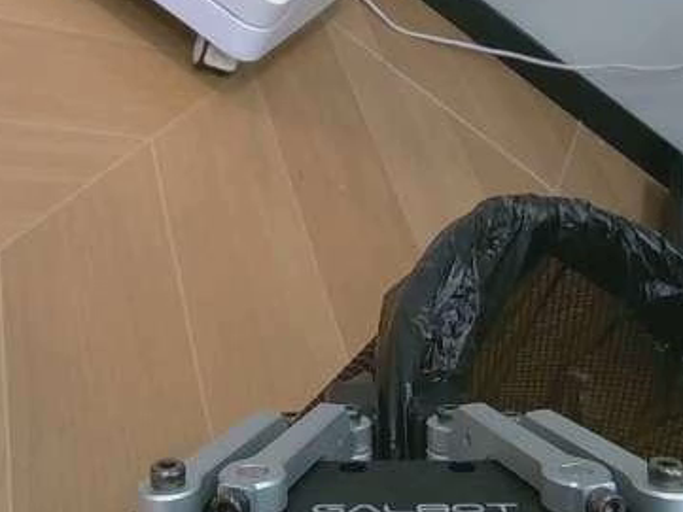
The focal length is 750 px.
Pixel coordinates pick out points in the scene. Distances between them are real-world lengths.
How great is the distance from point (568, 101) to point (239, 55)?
0.61m

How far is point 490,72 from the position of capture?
1.13m

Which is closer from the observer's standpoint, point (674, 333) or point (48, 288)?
point (674, 333)

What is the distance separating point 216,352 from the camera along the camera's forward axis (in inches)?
23.74

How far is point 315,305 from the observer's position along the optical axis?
682mm

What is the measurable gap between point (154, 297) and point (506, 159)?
0.56 m

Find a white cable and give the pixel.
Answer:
(543, 63)

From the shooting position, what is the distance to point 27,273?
1.852 feet

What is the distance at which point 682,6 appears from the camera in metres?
1.02

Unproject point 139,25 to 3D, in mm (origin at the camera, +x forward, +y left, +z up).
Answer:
(802, 220, 251)

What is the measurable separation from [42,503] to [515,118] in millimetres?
830

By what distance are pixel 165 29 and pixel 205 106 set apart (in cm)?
11.9

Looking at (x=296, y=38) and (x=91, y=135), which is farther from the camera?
(x=296, y=38)

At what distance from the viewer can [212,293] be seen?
636 mm

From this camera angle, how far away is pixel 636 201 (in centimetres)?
110.0

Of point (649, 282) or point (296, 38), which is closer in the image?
point (649, 282)

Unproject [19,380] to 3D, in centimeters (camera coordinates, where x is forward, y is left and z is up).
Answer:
(51.3, 21.9, -8.5)

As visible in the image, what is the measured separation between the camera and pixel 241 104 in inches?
31.61
